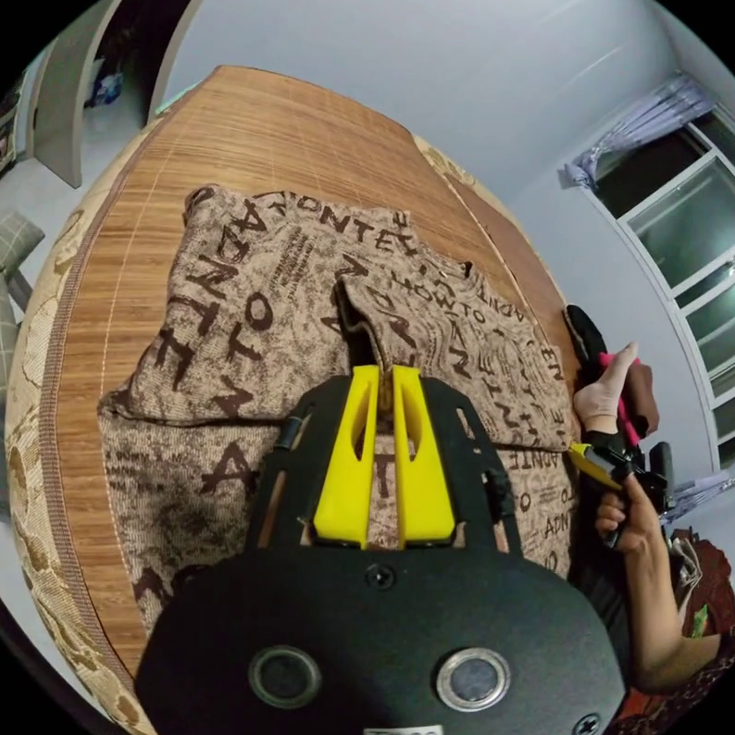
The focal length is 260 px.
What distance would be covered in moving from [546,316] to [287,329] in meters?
0.899

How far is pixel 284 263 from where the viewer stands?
245 mm

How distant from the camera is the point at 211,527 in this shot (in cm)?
13.6

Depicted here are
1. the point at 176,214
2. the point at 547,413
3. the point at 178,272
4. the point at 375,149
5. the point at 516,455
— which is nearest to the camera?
the point at 178,272

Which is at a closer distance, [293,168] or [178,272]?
[178,272]

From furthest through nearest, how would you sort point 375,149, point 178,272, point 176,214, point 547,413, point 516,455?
1. point 375,149
2. point 547,413
3. point 516,455
4. point 176,214
5. point 178,272

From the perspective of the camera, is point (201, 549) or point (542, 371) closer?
point (201, 549)

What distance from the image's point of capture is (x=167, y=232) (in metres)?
0.199

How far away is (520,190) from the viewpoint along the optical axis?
1.920 m

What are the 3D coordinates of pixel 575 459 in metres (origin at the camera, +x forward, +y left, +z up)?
(0.428, -0.444, -0.197)

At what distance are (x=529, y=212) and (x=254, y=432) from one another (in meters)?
2.736

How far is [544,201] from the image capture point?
1.773 m

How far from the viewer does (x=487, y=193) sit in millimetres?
1231

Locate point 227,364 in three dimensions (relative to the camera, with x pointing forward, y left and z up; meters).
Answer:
(0.172, 0.100, 0.003)

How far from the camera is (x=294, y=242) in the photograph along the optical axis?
0.257 meters

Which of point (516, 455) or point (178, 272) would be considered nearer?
point (178, 272)

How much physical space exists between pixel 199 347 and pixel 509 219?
167.2 cm

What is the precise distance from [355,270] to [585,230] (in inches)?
98.38

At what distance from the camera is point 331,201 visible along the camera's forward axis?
36.6 cm

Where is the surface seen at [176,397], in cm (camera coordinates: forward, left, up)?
(14.4, 12.5, -1.9)

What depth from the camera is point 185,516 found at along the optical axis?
12.9cm

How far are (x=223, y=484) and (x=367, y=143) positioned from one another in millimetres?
857

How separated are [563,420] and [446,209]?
0.632 meters
